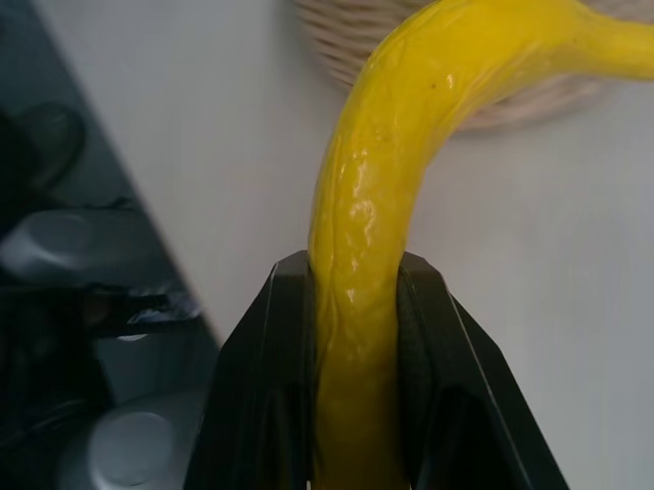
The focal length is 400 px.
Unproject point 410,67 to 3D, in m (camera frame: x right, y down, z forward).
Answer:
(0.017, -0.034, 0.079)

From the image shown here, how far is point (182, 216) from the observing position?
23.7 centimetres

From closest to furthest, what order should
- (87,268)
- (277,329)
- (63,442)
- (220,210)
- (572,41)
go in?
(277,329)
(572,41)
(220,210)
(63,442)
(87,268)

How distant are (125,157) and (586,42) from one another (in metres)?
0.257

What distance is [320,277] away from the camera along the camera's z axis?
0.240 feet

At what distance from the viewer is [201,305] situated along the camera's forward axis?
21.4cm

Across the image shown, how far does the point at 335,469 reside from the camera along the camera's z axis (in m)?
0.067

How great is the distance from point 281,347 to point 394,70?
0.187 ft

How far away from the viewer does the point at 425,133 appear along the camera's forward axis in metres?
0.079

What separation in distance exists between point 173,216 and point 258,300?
0.622 feet

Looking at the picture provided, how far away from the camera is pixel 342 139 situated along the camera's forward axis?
0.256ft

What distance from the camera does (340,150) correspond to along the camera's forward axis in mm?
77

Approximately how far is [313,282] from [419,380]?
0.083ft

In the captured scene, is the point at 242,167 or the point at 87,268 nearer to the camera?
the point at 242,167

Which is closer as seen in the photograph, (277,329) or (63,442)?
(277,329)

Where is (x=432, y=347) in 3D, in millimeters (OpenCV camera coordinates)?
(17, 16, 60)

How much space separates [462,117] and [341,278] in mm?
43

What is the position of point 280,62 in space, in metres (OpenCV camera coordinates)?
(-0.026, -0.111, 0.250)

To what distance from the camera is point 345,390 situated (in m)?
0.068

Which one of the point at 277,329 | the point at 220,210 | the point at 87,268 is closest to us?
the point at 277,329

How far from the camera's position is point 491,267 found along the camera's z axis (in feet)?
0.583

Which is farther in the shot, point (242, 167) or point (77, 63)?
point (77, 63)

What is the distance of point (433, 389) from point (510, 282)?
5.23 inches
